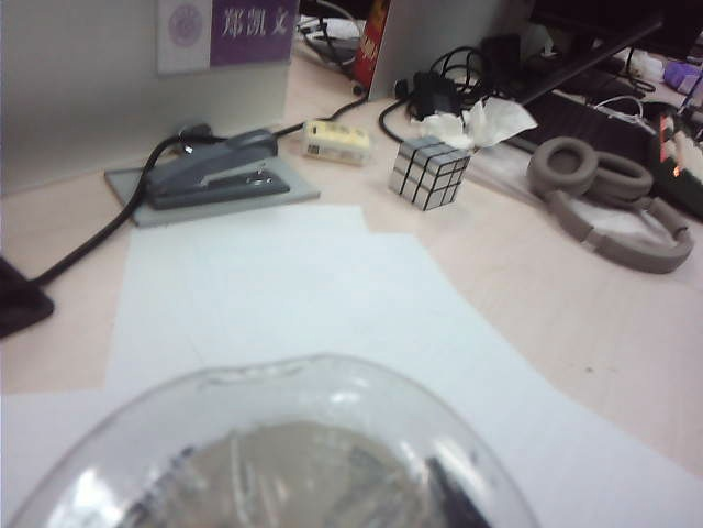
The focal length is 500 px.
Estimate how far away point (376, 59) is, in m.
0.77
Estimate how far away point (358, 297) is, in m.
0.40
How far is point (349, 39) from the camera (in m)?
0.94
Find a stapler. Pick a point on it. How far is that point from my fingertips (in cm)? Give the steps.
Where the fingertips would meet: at (312, 465), depth ≈ 9.5 cm
Stapler: at (225, 171), depth ≈ 45.4 cm
Forward = object depth − fingertip depth = 45.4 − 9.5 = 35.9 cm
Right of the fingertips ≈ -11.4 cm
Down from the fingertips ≈ -12.3 cm
Straight-line distance = √(forward² + right² + down²) = √(35.9² + (-11.4)² + (-12.3)²) = 39.6 cm
